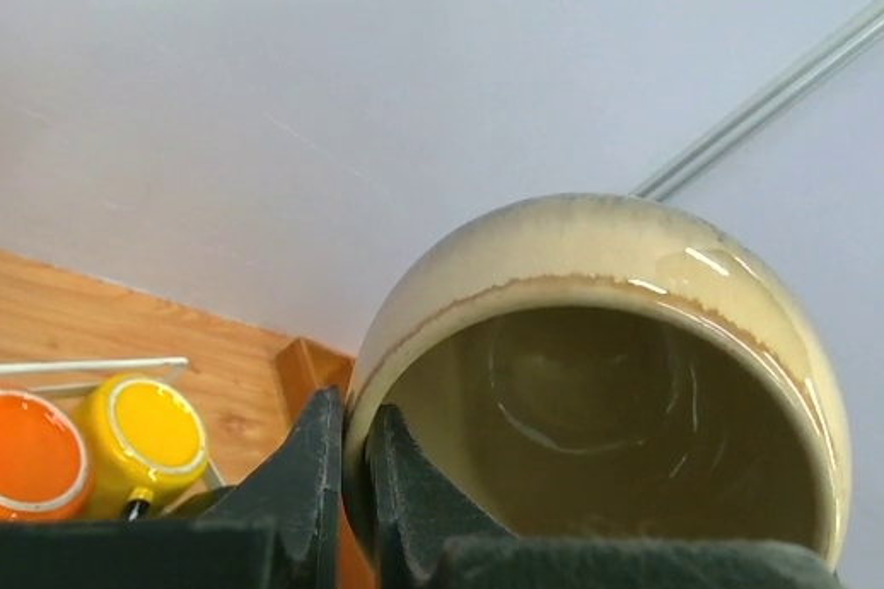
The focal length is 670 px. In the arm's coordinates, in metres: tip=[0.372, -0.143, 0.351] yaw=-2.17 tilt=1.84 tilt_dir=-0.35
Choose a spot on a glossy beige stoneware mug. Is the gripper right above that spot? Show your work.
Glossy beige stoneware mug: at (606, 371)
Where the gripper would land: (362, 416)
Gap right in the picture ≈ 0.049 m
Gap up in the picture ≈ 0.026 m
Picture right, in the arm's axes = (cos(yaw), sin(yaw)) = (cos(-2.17), sin(-2.17)) = (-0.564, -0.826)
Picture up, in the arm's axes = (-sin(yaw), cos(yaw)) = (0.826, -0.564)
Move = gap right · picture right + gap up · picture up = 0.049 · (-0.564, -0.826) + 0.026 · (0.826, -0.564) = (-0.006, -0.055) m
Target = tip + move = (0.372, -0.143) + (-0.006, -0.055) = (0.366, -0.198) m
Distance to move = √((-0.006)² + (-0.055)²) = 0.055 m
Lined up (within 0.02 m)? 0.055 ≥ 0.02, so no
